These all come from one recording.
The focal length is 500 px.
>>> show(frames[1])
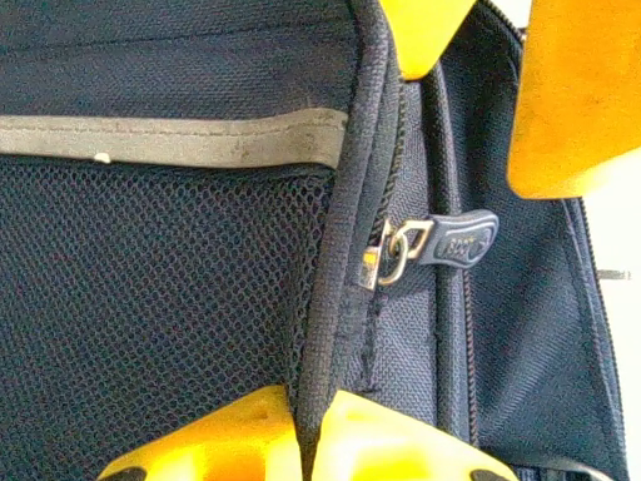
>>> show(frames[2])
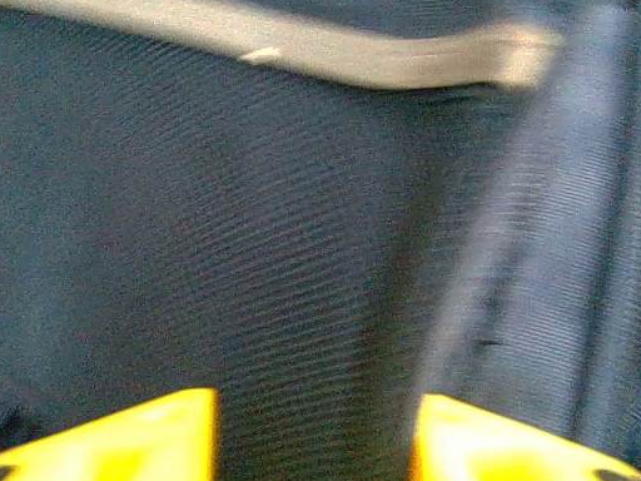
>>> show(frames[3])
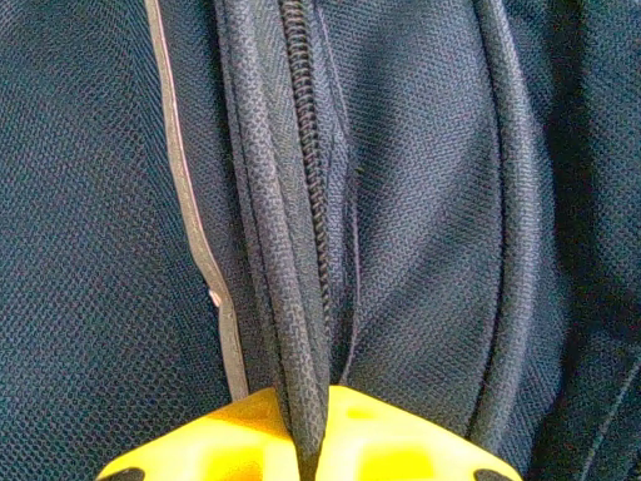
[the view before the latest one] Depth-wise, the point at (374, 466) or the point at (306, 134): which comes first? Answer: the point at (374, 466)
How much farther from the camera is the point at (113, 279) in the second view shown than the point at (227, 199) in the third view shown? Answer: 2 centimetres
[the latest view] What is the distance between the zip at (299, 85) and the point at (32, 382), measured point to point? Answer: 9 centimetres
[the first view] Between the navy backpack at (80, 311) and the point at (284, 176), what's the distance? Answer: 6 centimetres
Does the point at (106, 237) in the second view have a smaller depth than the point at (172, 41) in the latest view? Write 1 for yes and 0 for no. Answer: 0
